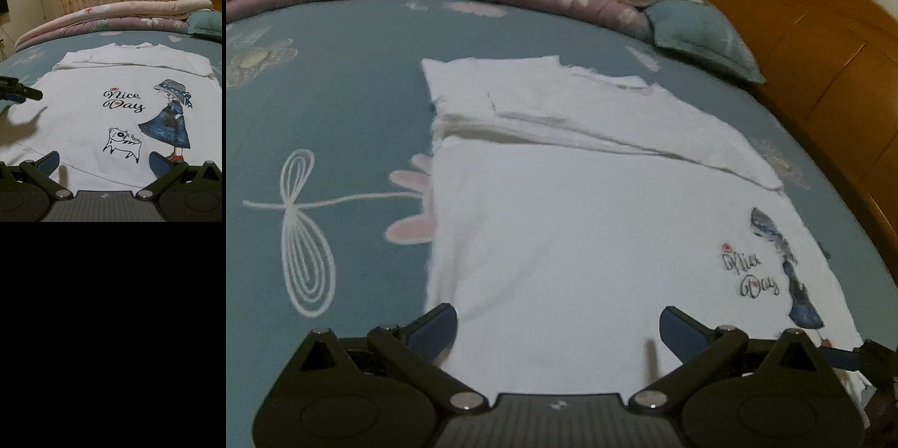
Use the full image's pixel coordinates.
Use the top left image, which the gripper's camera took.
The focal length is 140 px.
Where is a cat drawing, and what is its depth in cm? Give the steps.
Location: (122, 142)
Edges: (108, 138), (139, 149)
Size in pixels = √((139 − 108)² + (149 − 138)²) = 33 px
Physical size ≈ 4.1 cm
Distance from the camera = focal length × physical size ÷ size in pixels = 140 × 4.1 ÷ 33 = 17.4 cm
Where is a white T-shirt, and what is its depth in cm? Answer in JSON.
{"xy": [75, 127], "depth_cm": 20.2}
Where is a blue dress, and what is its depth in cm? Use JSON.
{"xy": [169, 123], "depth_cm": 17.9}
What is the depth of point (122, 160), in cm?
15.2
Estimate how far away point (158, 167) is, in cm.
11.2
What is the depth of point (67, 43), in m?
0.731
